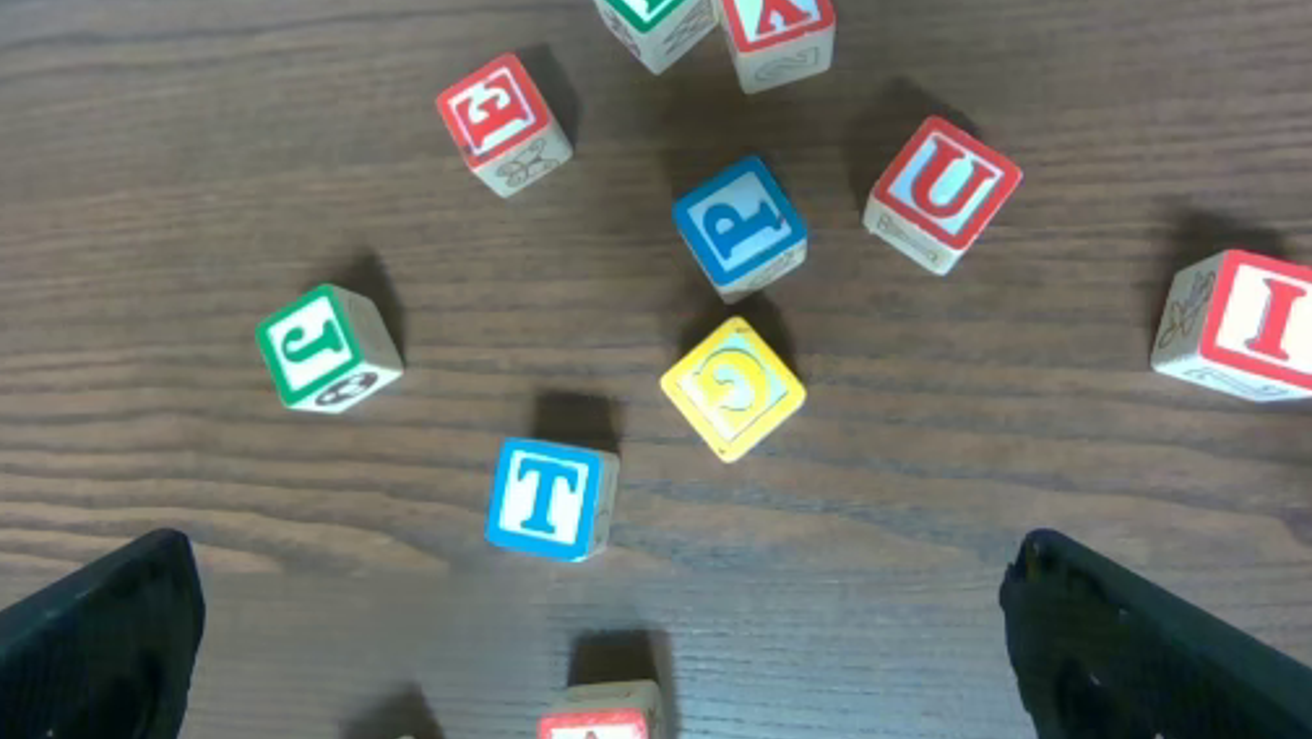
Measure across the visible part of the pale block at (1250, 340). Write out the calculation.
Actual size ≈ 3.7 cm
Opposite edges: (1236, 396), (1272, 260)
Size in pixels = √((1272 - 1236)² + (396 - 260)²) = 141 px
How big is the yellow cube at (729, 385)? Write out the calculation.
Actual size ≈ 3.0 cm
Opposite edges: (696, 347), (769, 431)
Size in pixels = √((769 - 696)² + (431 - 347)²) = 111 px
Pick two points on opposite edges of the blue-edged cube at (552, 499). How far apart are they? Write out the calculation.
Actual size ≈ 3.0 cm
Opposite edges: (542, 554), (563, 447)
Size in pixels = √((563 - 542)² + (554 - 447)²) = 109 px
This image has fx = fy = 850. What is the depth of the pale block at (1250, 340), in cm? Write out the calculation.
Depth = focal length × actual size / size in pixels = 850 × 3.7 / 141 = 22.3 cm
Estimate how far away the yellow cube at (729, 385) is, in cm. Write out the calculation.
Depth = focal length × actual size / size in pixels = 850 × 3.0 / 111 = 23.0 cm
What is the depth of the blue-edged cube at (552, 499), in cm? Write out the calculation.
Depth = focal length × actual size / size in pixels = 850 × 3.0 / 109 = 23.4 cm
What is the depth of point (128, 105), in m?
0.34
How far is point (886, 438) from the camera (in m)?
0.25
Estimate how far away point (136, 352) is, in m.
0.31
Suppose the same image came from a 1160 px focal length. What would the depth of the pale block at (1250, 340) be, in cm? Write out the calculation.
Depth = focal length × actual size / size in pixels = 1160 × 3.7 / 141 = 30.4 cm
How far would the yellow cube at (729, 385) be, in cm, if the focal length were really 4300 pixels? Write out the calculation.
Depth = focal length × actual size / size in pixels = 4300 × 3.0 / 111 = 116.2 cm
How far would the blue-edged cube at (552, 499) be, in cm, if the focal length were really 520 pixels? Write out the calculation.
Depth = focal length × actual size / size in pixels = 520 × 3.0 / 109 = 14.3 cm
